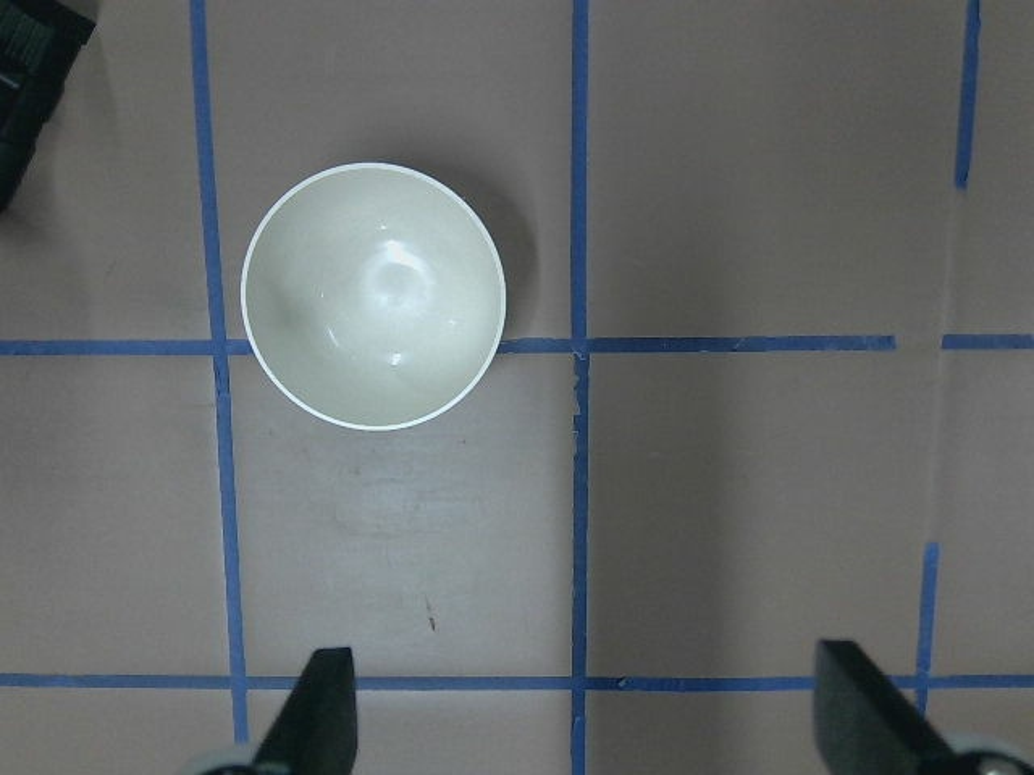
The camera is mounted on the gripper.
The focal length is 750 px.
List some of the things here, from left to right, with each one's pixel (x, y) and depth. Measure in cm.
black plastic object: [41, 41], 45.4 cm
white bowl: [374, 297], 49.1 cm

